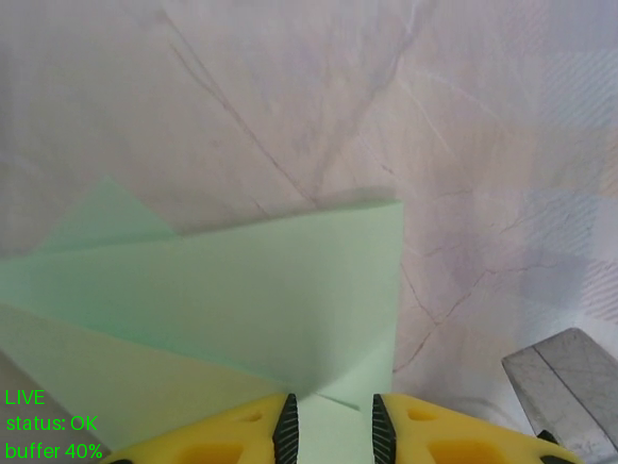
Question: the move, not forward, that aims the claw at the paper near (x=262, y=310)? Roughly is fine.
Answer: 1 in left, then 1 in up

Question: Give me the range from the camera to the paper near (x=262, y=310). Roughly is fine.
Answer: 3 in

